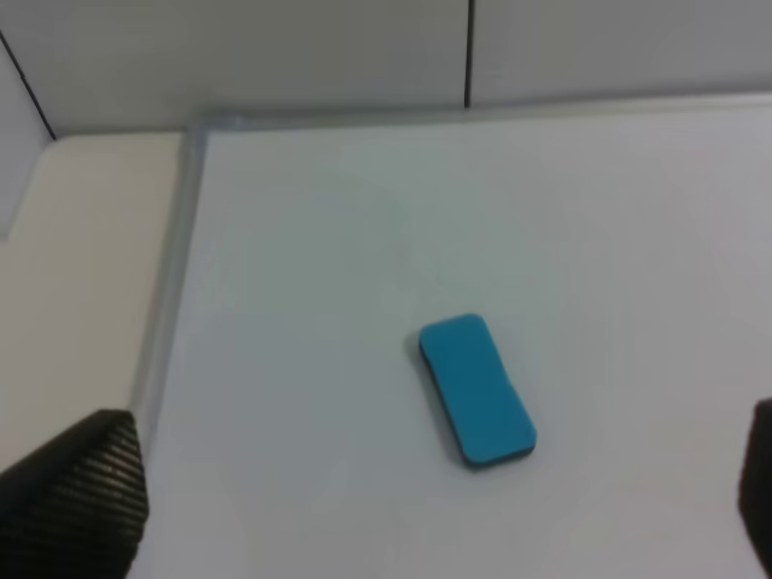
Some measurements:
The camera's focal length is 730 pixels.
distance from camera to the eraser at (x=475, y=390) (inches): 19.2
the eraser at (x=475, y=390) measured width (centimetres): 4.8
